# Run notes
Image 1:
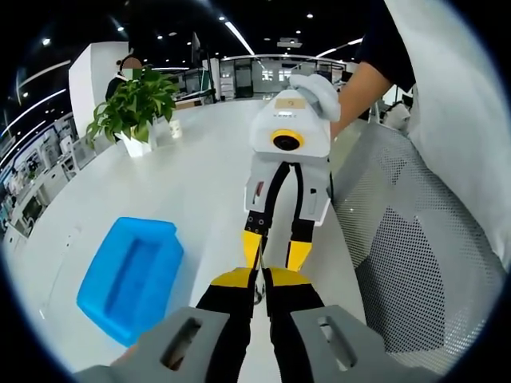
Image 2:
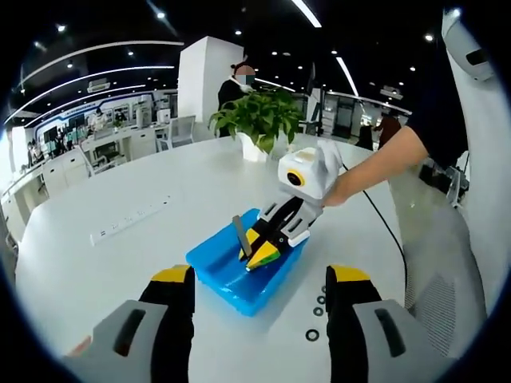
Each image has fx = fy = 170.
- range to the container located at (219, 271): 246 mm.
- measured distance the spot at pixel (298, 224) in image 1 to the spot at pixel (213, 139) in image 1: 516 mm.
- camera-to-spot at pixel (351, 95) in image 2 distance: 4409 mm.
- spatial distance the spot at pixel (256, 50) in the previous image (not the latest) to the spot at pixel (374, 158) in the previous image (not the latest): 6067 mm.
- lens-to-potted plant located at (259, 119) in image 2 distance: 596 mm.
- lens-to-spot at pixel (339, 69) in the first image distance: 4223 mm.
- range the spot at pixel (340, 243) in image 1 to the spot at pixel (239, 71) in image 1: 6158 mm.
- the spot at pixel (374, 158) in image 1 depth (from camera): 227 mm.
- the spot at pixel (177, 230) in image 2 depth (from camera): 327 mm.
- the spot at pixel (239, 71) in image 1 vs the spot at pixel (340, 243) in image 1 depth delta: 4427 mm.
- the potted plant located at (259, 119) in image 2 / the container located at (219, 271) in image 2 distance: 536 mm.
